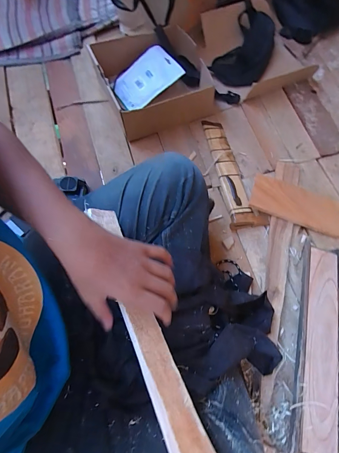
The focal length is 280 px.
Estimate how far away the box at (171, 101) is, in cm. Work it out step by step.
Opposite edges: (109, 98), (206, 66)
Physical size ≈ 28.4 cm
Size in the image = √((206 − 109)² + (98 − 66)²) = 102 px
Depth = focal length × physical size ÷ size in the image = 280 × 28.4 ÷ 102 = 78.0 cm
